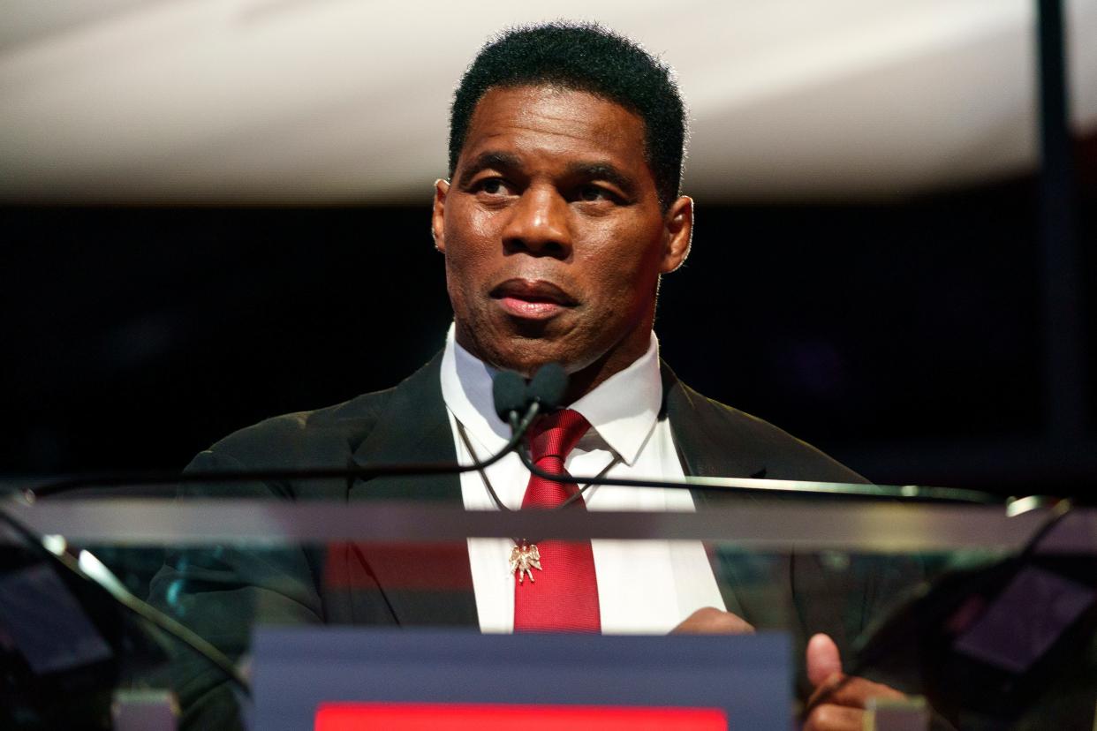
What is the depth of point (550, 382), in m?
4.81
